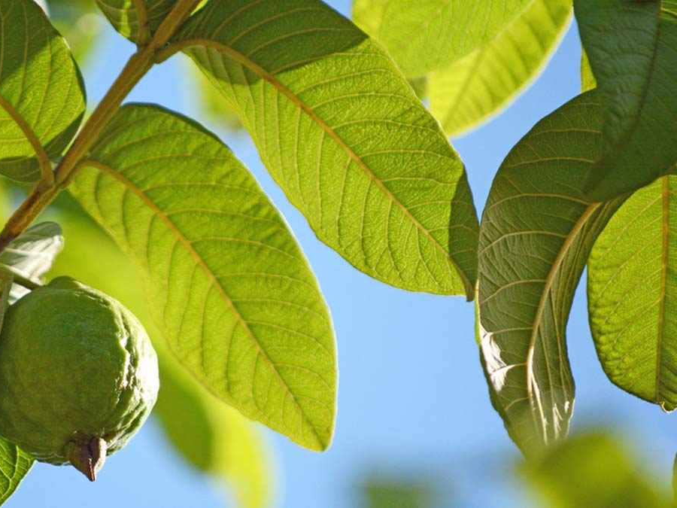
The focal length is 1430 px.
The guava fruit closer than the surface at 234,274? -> Yes
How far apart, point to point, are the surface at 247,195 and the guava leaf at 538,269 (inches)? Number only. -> 4.4
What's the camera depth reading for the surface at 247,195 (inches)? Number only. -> 19.9
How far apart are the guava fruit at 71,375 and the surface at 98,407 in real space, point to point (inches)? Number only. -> 0.5
